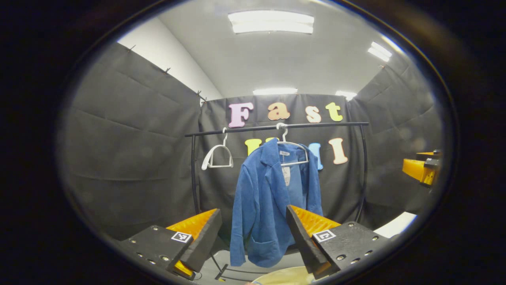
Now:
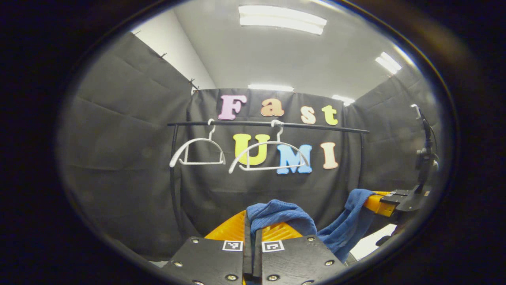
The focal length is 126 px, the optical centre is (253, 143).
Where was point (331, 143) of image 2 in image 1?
[338, 138]
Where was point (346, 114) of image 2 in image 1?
[350, 109]
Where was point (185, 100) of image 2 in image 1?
[195, 112]
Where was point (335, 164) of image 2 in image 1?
[345, 159]
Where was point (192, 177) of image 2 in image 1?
[210, 183]
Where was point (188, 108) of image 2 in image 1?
[200, 119]
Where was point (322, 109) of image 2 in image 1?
[326, 107]
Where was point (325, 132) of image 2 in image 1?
[331, 128]
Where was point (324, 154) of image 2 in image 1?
[333, 150]
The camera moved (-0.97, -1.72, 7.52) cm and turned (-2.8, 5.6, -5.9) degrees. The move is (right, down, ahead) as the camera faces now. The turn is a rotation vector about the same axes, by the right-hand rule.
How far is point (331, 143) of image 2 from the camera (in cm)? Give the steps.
Same point in image 1: (338, 138)
Lens distortion: too large to triangulate
Depth ≈ 103.4 cm
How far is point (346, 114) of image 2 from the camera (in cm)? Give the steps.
Same point in image 1: (350, 109)
Lens distortion: too large to triangulate
Depth ≈ 106.0 cm
